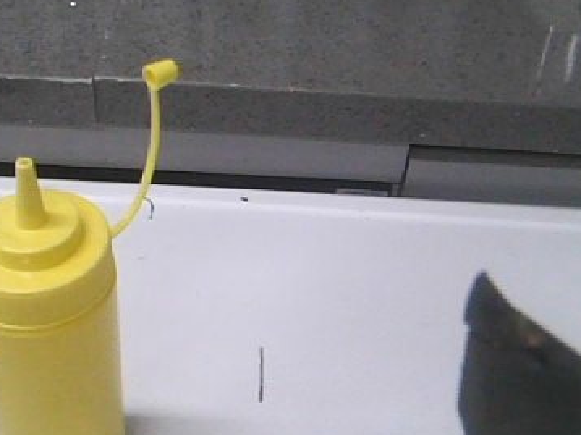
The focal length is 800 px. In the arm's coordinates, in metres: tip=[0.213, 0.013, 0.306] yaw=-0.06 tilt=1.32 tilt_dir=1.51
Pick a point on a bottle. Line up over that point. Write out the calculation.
Bottle: pixel (34, 251)
Where the gripper would land: below the image
Gap right in the image ≈ -0.069 m
Gap up in the image ≈ 0.145 m
Image right, in the arm's axes = (cos(yaw), sin(yaw)) = (cos(-0.06), sin(-0.06)) = (0.998, -0.060)
Image up, in the arm's axes = (-sin(yaw), cos(yaw)) = (0.060, 0.998)
Move = gap right × image right + gap up × image up = -0.069 × (0.998, -0.060) + 0.145 × (0.060, 0.998) = (-0.060, 0.149) m
Target = tip + move = (0.213, 0.013) + (-0.060, 0.149) = (0.153, 0.162) m
Length of the move = √((-0.060)² + 0.149²) = 0.161 m
Already lined up (within 0.02 m)? 0.161 ≥ 0.02, so no
